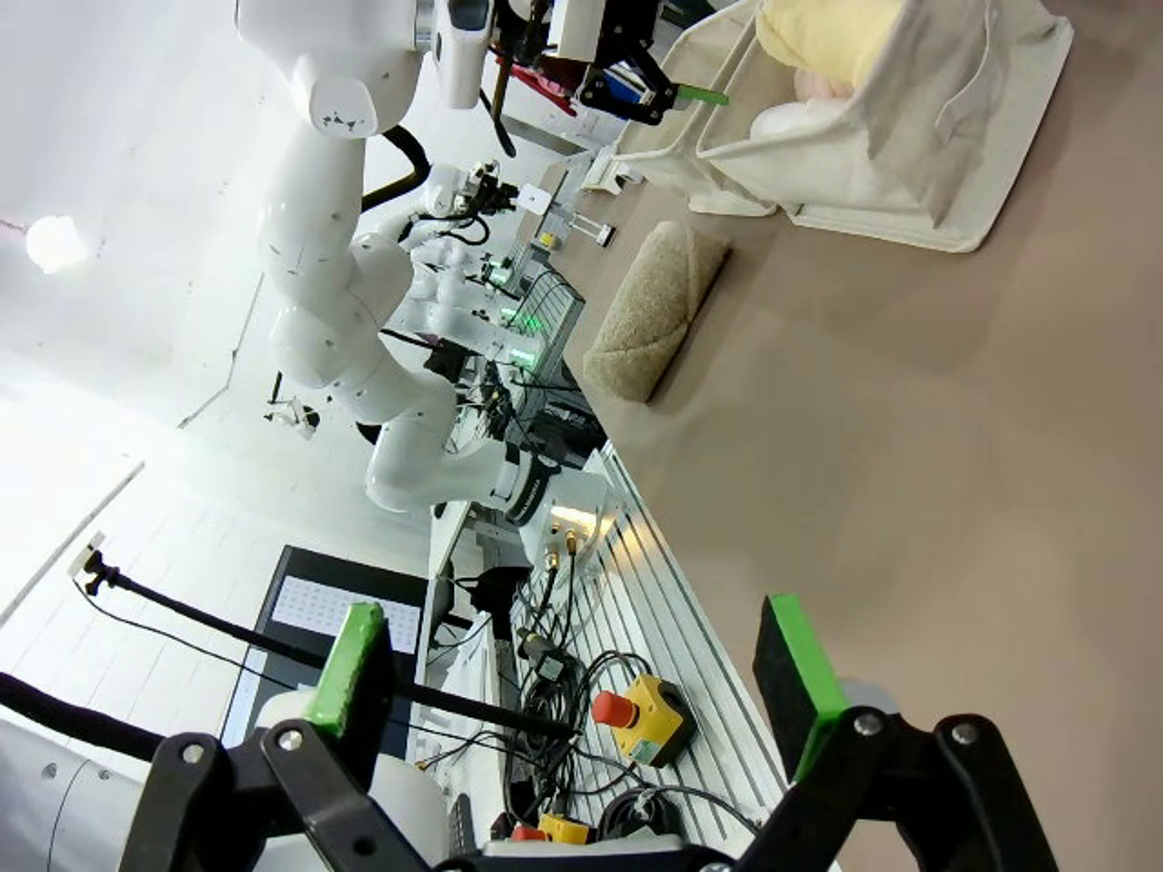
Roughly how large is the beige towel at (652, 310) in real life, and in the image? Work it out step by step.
Actual size: about 19.9 cm
Opposite edges: (611, 391), (694, 231)
Apparent size = sqrt((694 - 611)^2 + (391 - 231)^2) = 180 px
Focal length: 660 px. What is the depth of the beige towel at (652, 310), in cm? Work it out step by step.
Depth = focal length * actual size / apparent size = 660 * 19.9 / 180 = 73.0 cm
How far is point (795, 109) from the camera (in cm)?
50.6
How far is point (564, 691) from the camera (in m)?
0.98
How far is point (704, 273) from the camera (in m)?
0.70
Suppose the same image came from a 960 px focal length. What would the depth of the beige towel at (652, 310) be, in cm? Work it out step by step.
Depth = focal length * actual size / apparent size = 960 * 19.9 / 180 = 106.1 cm
